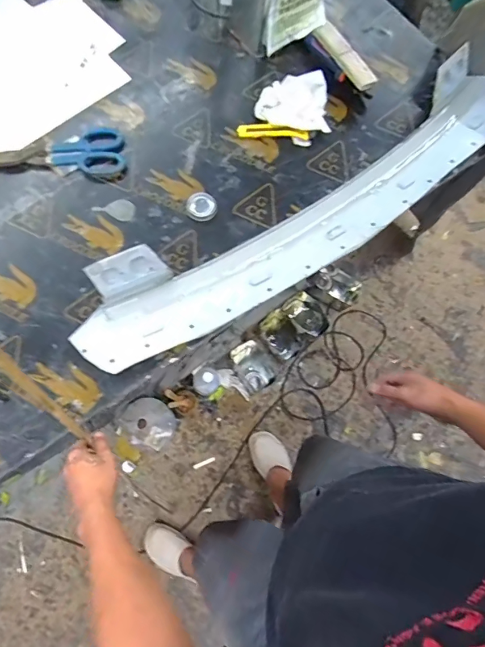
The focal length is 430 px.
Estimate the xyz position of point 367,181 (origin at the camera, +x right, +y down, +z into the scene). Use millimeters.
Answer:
(218, -252, 769)

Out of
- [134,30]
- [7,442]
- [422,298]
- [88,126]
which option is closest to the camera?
[7,442]

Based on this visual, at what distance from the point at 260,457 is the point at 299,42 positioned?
1167mm

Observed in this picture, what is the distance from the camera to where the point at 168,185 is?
2.480 feet

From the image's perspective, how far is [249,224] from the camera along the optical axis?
2.432ft

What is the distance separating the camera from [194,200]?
2.428 ft

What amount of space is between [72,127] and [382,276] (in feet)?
4.099

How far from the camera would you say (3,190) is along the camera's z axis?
713 mm

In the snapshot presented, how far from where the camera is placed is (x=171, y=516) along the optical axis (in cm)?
136.6

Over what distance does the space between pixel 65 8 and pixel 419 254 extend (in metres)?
1.412

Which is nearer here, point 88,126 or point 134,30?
point 88,126

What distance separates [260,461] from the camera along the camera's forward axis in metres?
1.434

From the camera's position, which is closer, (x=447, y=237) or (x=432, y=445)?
(x=432, y=445)

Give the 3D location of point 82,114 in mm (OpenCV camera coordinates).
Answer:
(-306, -399, 779)

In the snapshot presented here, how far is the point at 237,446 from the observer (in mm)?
1461

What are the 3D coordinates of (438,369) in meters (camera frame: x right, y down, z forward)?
(0.701, 0.164, 1.607)

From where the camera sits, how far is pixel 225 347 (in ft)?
4.812

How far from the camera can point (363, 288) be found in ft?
5.357

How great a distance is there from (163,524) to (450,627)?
4.158 ft

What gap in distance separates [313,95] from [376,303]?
972 millimetres

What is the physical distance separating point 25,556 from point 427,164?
1.498m

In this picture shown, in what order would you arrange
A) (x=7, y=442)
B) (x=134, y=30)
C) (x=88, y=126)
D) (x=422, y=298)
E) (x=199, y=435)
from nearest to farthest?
(x=7, y=442)
(x=88, y=126)
(x=134, y=30)
(x=199, y=435)
(x=422, y=298)
